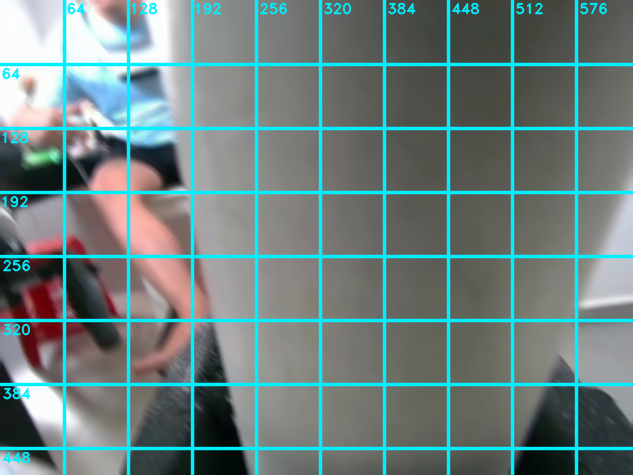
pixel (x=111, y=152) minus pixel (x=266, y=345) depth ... 87 cm
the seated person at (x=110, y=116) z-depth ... 98 cm
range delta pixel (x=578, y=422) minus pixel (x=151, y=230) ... -80 cm
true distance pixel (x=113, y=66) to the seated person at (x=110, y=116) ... 12 cm
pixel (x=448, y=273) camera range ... 5 cm
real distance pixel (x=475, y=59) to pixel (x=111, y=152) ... 103 cm
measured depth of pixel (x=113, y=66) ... 97 cm
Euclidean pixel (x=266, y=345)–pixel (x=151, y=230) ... 87 cm
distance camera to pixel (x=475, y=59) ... 4 cm
